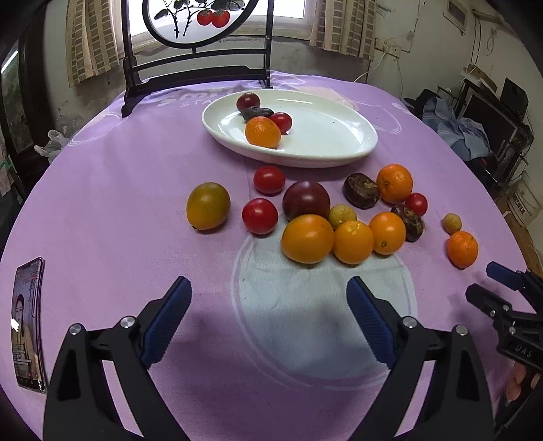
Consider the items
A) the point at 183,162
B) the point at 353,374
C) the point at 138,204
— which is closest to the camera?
the point at 353,374

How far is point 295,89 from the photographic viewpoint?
1.385 feet

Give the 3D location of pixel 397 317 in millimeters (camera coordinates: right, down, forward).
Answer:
(56, 41, 71)

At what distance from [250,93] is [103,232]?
29.1 centimetres

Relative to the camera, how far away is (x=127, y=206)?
18.8 cm

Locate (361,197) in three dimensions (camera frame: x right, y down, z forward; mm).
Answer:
(95, -27, 197)

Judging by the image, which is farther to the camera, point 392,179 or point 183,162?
point 183,162

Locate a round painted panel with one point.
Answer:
(197, 20)

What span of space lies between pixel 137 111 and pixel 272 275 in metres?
0.471

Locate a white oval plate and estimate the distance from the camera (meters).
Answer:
(322, 135), 0.288 meters

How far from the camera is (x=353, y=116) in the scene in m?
0.305

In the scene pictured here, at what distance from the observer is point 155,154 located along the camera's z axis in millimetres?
244

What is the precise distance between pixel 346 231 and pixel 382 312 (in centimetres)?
7.9

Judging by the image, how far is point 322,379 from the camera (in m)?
0.108

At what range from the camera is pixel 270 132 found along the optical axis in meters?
0.227

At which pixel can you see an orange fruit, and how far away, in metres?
(263,131), 0.225 metres

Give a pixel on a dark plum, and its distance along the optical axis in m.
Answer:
(306, 199), 0.166 m

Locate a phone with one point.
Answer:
[29,322]

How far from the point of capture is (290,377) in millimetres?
109

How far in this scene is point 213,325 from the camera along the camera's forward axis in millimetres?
129

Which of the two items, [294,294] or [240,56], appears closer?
[294,294]

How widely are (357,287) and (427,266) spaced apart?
13.3cm
